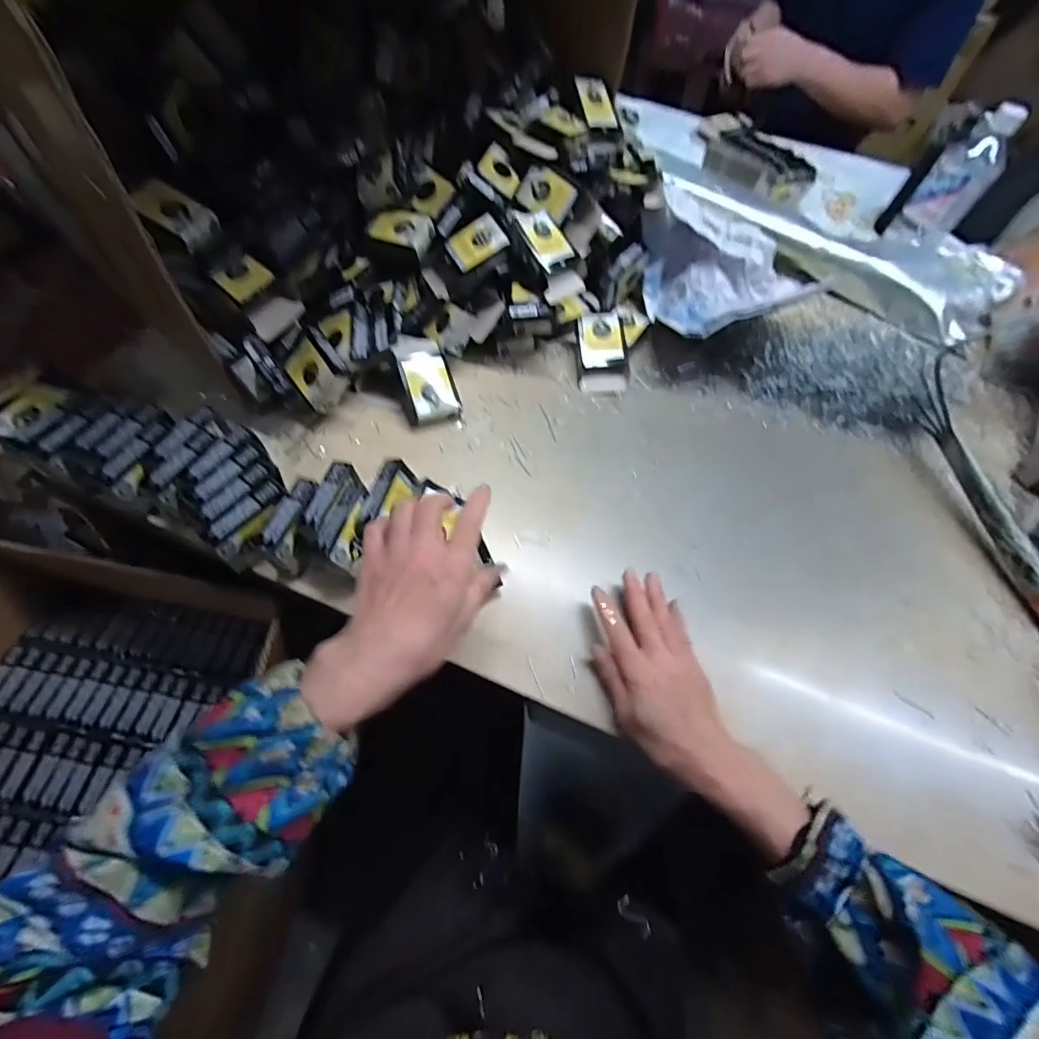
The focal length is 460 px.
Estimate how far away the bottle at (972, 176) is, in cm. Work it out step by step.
Endpoints: (1018, 103), (911, 230)
Real size ≈ 23.1 cm
Size in pixels = √((1018 - 911)² + (230 - 103)²) = 166 px
Depth = focal length × real size / size in pixels = 460 × 23.1 / 166 = 64.0 cm
